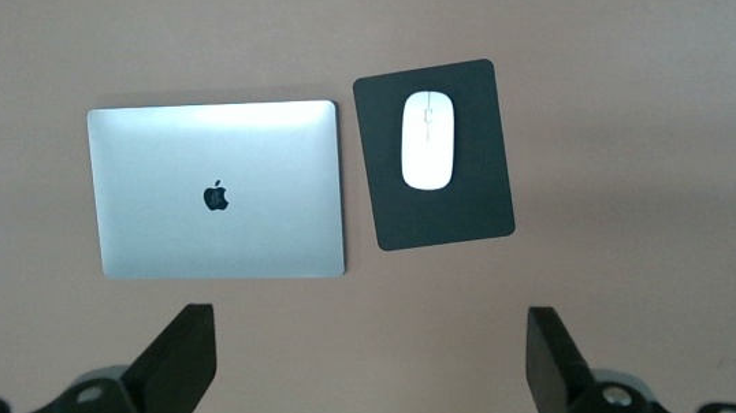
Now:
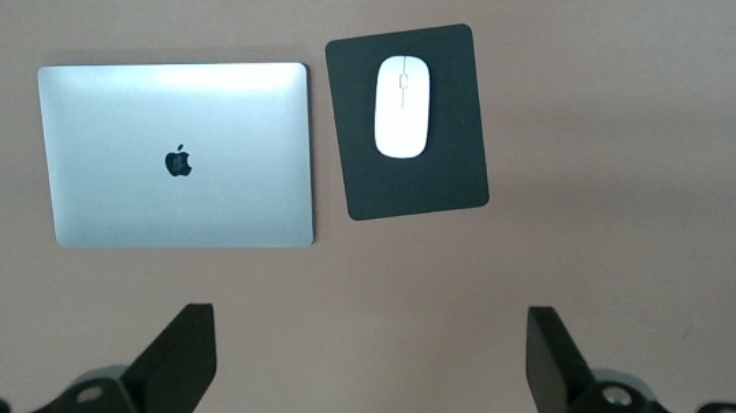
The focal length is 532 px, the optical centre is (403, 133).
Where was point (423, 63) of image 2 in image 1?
[447, 98]
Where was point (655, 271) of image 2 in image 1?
[686, 298]
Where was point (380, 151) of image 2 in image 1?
[407, 183]
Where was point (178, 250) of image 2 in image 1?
[216, 282]
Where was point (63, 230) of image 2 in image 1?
[110, 263]
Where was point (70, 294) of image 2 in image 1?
[115, 324]
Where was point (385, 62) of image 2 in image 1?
[410, 97]
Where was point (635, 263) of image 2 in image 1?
[665, 290]
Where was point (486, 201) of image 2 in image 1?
[512, 230]
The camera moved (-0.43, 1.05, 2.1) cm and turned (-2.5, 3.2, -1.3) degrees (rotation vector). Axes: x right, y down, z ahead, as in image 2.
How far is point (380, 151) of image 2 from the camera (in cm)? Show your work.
In image 1: (407, 183)
Lens distortion: small
Without the rotation = (407, 183) rotated by (2.5, -3.2, 1.3) degrees = (376, 159)
Shift in y = 159 - 151 = 8 px, too small to triangulate
Estimated depth ~ 60.1 cm
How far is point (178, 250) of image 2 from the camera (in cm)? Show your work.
In image 1: (216, 282)
Lens distortion: small
Without the rotation = (216, 282) rotated by (2.5, -3.2, 1.3) degrees = (181, 256)
Shift in y = 256 - 250 = 6 px, too small to triangulate
Estimated depth ~ 61.9 cm
